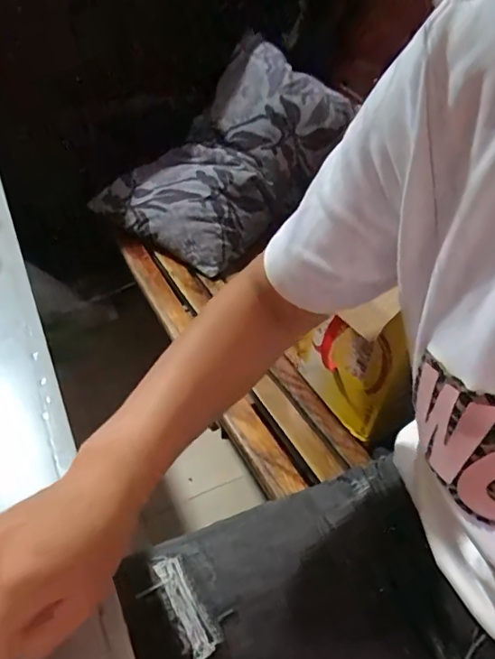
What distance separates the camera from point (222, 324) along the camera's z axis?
377 millimetres

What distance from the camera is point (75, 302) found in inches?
49.21

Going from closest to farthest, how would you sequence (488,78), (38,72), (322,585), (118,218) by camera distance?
(488,78)
(322,585)
(38,72)
(118,218)

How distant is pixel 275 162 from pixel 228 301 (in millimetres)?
777

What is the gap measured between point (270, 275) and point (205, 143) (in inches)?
32.78

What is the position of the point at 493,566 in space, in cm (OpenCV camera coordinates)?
(13.5, 13.0, 28.3)

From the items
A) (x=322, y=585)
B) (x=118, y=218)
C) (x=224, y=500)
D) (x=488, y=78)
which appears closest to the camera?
(x=488, y=78)

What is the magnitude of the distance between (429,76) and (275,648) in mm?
403

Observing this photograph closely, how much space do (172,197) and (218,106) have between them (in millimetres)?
244

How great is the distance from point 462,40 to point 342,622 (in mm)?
398

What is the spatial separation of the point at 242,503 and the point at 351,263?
2.617ft

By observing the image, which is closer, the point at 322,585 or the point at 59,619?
the point at 59,619

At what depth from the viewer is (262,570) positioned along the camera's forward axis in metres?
0.423

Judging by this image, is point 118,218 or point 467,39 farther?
point 118,218

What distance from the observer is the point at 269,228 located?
110.4 cm

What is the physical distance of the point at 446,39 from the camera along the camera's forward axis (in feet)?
0.777

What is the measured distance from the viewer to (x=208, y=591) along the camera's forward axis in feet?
1.353

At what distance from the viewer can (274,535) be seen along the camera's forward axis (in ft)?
1.466

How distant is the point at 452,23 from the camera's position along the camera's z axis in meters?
0.236

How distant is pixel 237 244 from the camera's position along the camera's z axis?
1.050 m

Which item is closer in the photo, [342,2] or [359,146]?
[359,146]

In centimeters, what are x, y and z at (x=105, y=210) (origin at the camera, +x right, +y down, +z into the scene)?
(-30.8, -25.7, 111.5)

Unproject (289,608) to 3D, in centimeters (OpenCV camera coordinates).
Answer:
(3.3, 22.1, 40.8)
